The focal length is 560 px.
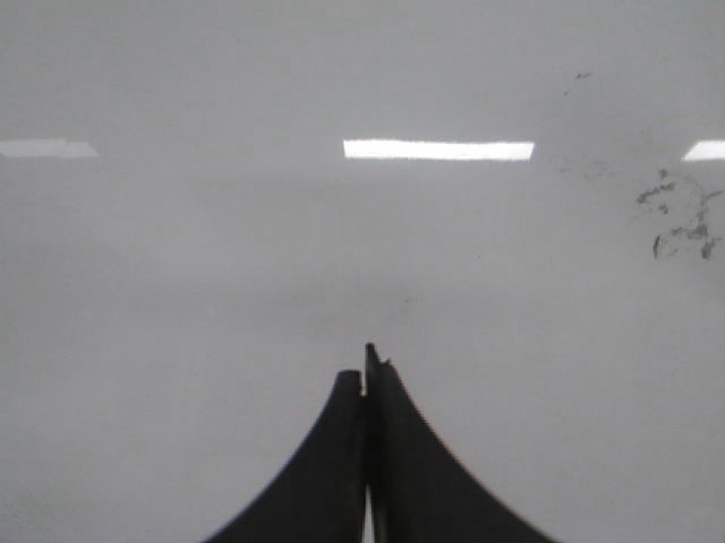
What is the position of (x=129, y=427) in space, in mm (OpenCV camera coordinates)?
(-162, 119, 398)

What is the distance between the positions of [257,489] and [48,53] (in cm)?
32.4

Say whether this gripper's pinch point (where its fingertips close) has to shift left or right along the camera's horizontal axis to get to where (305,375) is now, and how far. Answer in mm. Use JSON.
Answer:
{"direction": "left", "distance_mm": 40}

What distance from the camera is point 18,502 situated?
414 mm

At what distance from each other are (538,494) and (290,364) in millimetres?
193

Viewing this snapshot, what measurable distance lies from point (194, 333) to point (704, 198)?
1.120 feet

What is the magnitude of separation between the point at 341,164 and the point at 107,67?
16.1cm

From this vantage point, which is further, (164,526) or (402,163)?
(164,526)

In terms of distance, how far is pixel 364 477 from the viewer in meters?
0.08

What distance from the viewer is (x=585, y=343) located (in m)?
0.37

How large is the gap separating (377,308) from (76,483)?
256 millimetres

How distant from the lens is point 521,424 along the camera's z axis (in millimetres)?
381

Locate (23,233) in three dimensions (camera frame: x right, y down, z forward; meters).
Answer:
(-0.227, -0.017, 0.380)

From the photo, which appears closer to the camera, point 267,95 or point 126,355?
point 267,95

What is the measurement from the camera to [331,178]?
0.36 m

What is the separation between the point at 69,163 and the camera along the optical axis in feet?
1.22

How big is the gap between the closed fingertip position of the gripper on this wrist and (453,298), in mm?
260

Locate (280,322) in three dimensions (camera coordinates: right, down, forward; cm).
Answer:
(-5.3, 4.4, 37.9)

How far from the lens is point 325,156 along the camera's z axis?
1.180 feet

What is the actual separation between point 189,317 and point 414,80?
21.6cm

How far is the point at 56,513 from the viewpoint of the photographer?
1.356 ft

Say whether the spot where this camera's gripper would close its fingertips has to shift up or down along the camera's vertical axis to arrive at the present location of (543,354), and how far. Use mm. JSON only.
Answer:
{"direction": "down", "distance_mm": 32}

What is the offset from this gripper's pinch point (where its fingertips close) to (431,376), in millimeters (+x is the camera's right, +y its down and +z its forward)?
(46, 48, 263)

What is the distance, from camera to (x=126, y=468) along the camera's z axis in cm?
40.4

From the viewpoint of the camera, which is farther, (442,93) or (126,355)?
(126,355)
